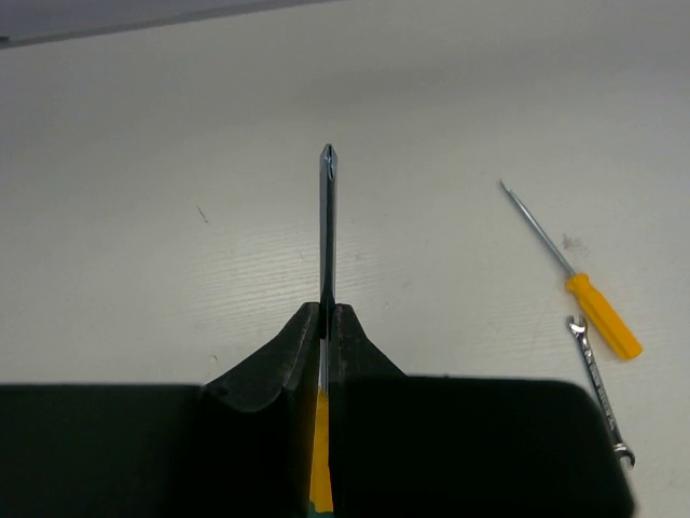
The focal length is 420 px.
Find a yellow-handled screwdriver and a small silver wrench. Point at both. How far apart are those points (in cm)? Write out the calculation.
Yellow-handled screwdriver: at (593, 302), depth ≈ 30.1 cm
Small silver wrench: at (578, 326), depth ≈ 31.1 cm
Difference in the image plane ≈ 1.9 cm
Depth difference = 31.1 - 30.1 = 1.0 cm
Straight-line distance = sqrt(difference in the image plane^2 + depth difference^2) = sqrt(1.9^2 + 1.0^2) = 2.1 cm
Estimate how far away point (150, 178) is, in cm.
35.3
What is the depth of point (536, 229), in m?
0.329
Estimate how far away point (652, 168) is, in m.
0.336
